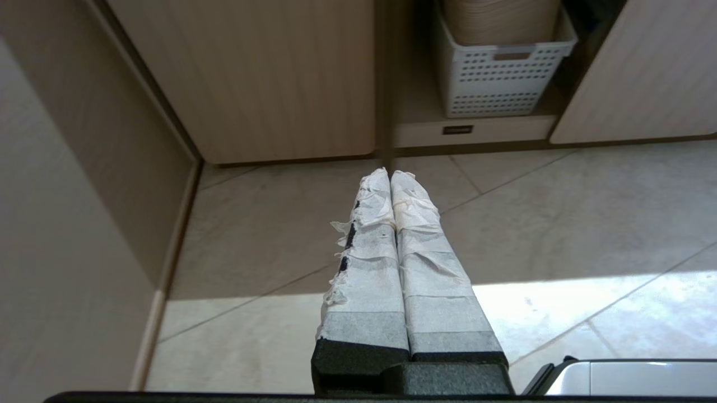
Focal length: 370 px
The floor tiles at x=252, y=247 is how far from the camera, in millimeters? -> 824 mm from the camera.
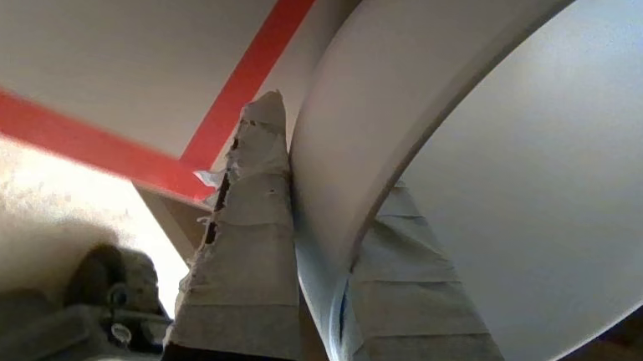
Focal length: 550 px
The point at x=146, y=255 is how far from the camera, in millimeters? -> 725 mm from the camera.
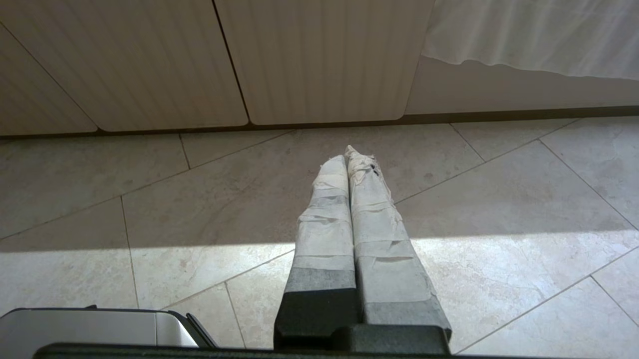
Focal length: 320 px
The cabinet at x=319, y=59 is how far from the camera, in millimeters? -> 720 mm from the camera.
